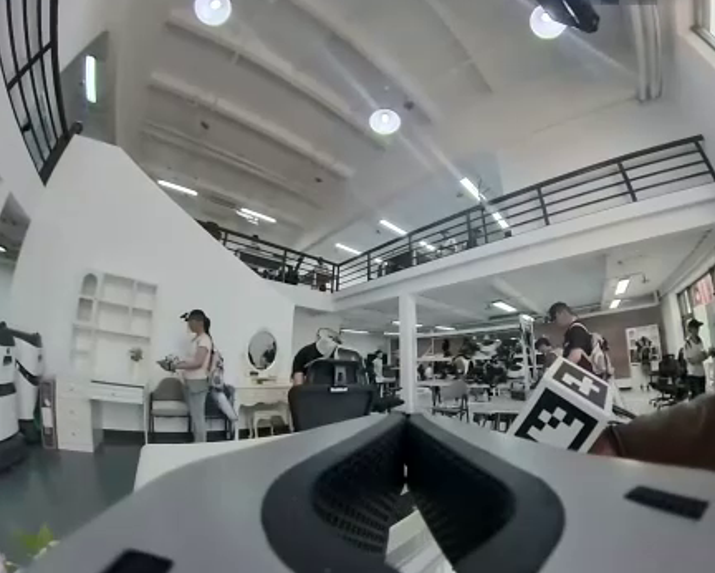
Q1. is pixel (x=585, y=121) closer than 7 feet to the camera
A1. nope

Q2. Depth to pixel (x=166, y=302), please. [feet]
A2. 9.2 feet

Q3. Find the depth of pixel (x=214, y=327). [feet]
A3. 10.6 feet

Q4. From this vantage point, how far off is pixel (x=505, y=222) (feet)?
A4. 11.6 feet

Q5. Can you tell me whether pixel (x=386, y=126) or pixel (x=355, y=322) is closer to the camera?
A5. pixel (x=386, y=126)

